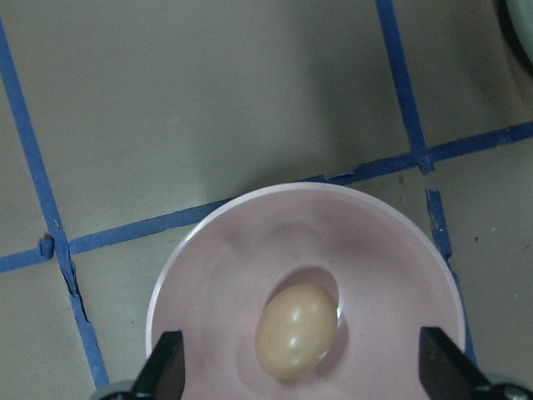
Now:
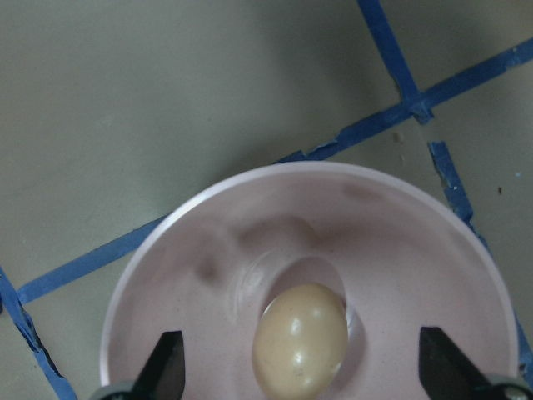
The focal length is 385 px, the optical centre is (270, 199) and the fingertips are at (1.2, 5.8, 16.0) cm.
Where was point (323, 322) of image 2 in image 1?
[319, 316]
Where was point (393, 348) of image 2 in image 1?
[368, 349]
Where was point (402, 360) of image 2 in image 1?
[374, 359]
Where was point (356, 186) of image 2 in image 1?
[365, 210]
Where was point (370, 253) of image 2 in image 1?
[363, 268]
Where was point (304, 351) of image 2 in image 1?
[301, 336]
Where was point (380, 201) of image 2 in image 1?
[381, 226]
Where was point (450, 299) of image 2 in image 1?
[421, 315]
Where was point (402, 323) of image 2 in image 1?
[379, 329]
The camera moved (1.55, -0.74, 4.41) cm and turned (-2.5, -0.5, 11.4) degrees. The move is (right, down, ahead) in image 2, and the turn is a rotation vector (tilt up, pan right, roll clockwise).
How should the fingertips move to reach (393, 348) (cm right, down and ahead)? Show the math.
Same point in image 1: (368, 349)
Lens distortion: small
With the camera's turn undone = (368, 349) rotated by (2.5, 0.5, -11.4) degrees = (396, 308)
Parallax in y = 308 − 348 = -40 px
Pixels from centre = 308 − 199 = 109 px
Depth = (focal length × move down − pixels from centre × move ahead) / parallax = (385 × (-0.74) − 109 × 4.41) / (-40) = (-284.9 − 480.69) / (-40) = -765.59 / (-40) = 19.1 cm
Right of the camera = (x − centre x) × depth / focal length = (393 − 270) × 19.1 / 385 = 6.1 cm
Down from the camera = (y − centre y) × depth / focal length = (348 − 199) × 19.1 / 385 = 7.4 cm
Offset = (right, down, depth) − fingertips = (6.1, 7.4, 19.1) − (1.2, 5.8, 16.0) = (4.9, 1.6, 3.1) cm
Would the fingertips close on that exact spot? no
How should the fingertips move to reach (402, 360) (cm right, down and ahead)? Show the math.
Same point in image 1: (374, 359)
Lens distortion: small
With the camera's turn undone = (374, 359) rotated by (2.5, 0.5, -11.4) degrees = (404, 317)
Parallax in y = 317 − 360 = -43 px
Pixels from centre = 317 − 199 = 118 px
Depth = (focal length × move down − pixels from centre × move ahead) / parallax = (385 × (-0.74) − 118 × 4.41) / (-43) = (-284.9 − 520.38) / (-43) = -805.28 / (-43) = 18.7 cm
Right of the camera = (x − centre x) × depth / focal length = (402 − 270) × 18.7 / 385 = 6.4 cm
Down from the camera = (y − centre y) × depth / focal length = (360 − 199) × 18.7 / 385 = 7.8 cm
Offset = (right, down, depth) − fingertips = (6.4, 7.8, 18.7) − (1.2, 5.8, 16.0) = (5.2, 2.0, 2.7) cm
Would the fingertips close on that exact spot? no
